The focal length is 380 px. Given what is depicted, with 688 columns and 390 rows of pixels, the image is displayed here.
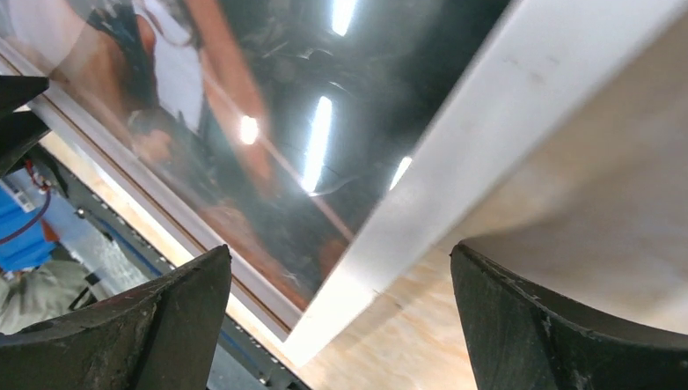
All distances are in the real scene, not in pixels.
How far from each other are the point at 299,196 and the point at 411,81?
0.090m

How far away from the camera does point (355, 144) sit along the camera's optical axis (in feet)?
0.472

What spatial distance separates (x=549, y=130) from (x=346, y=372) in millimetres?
264

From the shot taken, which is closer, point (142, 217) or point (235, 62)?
point (235, 62)

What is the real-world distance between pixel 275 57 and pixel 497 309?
11.5 cm

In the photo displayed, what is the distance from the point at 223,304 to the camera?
0.139m

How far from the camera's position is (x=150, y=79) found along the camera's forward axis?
0.685ft

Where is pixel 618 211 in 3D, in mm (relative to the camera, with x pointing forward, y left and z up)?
(102, -76, -5)

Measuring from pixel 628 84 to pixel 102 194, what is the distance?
0.509 meters

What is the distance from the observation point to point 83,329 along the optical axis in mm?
71

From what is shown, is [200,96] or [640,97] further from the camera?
[200,96]

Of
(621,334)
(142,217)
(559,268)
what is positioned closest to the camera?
(621,334)

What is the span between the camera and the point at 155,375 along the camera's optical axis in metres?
0.088

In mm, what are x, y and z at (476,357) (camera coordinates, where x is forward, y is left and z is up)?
(119, -42, -52)

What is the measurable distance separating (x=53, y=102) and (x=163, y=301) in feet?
1.035

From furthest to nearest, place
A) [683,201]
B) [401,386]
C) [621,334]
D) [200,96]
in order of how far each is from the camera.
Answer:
[401,386] → [200,96] → [683,201] → [621,334]

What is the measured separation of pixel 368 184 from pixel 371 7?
6.4 cm

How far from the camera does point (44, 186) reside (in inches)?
22.89

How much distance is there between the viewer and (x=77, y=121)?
0.314 meters

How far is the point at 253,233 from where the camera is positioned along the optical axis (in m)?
0.242

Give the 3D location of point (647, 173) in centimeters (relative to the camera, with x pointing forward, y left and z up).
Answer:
(9.2, -7.6, 0.5)

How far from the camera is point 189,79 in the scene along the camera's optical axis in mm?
186

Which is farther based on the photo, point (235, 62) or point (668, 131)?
point (235, 62)
